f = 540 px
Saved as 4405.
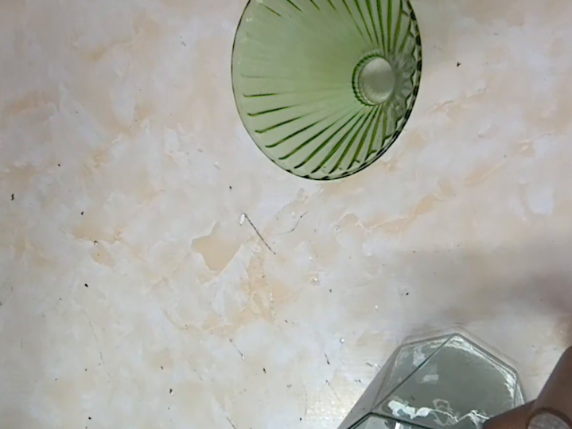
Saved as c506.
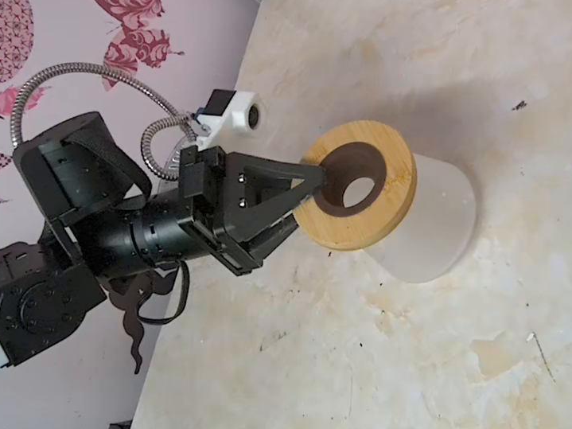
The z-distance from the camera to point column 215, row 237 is 40.3 cm.
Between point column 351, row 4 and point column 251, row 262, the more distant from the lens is point column 351, row 4.
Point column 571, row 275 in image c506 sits 35.4 cm from the camera.
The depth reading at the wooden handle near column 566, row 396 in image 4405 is 20.2 cm.
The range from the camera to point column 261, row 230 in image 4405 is 36.2 cm.
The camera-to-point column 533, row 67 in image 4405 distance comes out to 26.5 cm.
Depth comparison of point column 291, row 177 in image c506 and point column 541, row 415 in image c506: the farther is point column 291, row 177 in image c506.
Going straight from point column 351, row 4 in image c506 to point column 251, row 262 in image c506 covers 40.1 cm.
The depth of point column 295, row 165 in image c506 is 41.4 cm.
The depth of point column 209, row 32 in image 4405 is 36.8 cm.
